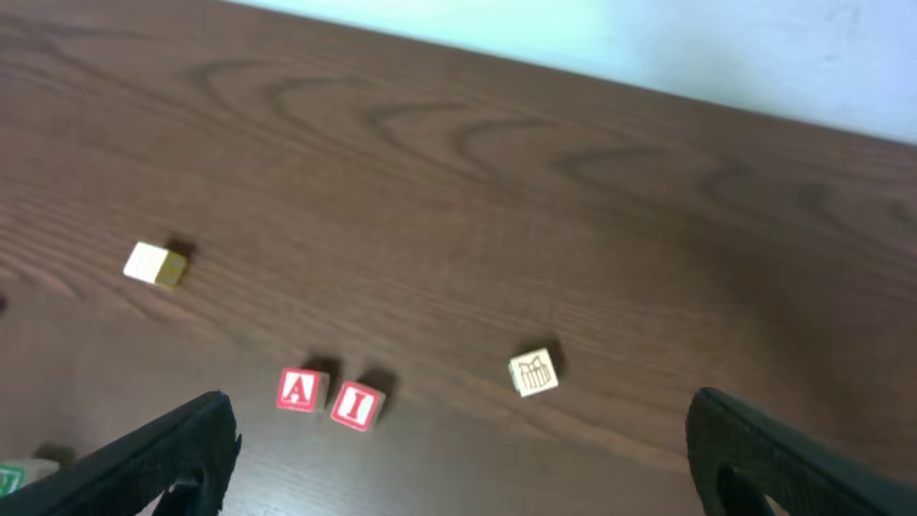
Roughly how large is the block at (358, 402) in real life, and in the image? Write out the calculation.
Physical span ≈ 3.3 cm
Opposite edges: (349, 427), (365, 385)
Span in pixels = √((365 − 349)² + (427 − 385)²) = 45 px
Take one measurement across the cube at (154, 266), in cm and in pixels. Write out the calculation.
Physical span ≈ 3.2 cm
Opposite edges: (149, 283), (161, 248)
Span in pixels = √((161 − 149)² + (283 − 248)²) = 37 px
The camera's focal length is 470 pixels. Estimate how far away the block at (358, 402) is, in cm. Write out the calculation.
Depth = focal length × physical span ÷ span in pixels = 470 × 3.3 ÷ 45 = 34.5 cm
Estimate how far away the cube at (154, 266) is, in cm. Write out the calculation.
Depth = focal length × physical span ÷ span in pixels = 470 × 3.2 ÷ 37 = 40.6 cm
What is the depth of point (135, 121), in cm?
47.8
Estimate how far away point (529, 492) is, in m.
0.36
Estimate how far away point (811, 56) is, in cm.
41.1
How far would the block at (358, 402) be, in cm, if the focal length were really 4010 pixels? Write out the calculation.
Depth = focal length × physical span ÷ span in pixels = 4010 × 3.3 ÷ 45 = 294.1 cm
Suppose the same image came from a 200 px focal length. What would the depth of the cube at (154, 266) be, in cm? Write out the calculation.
Depth = focal length × physical span ÷ span in pixels = 200 × 3.2 ÷ 37 = 17.3 cm
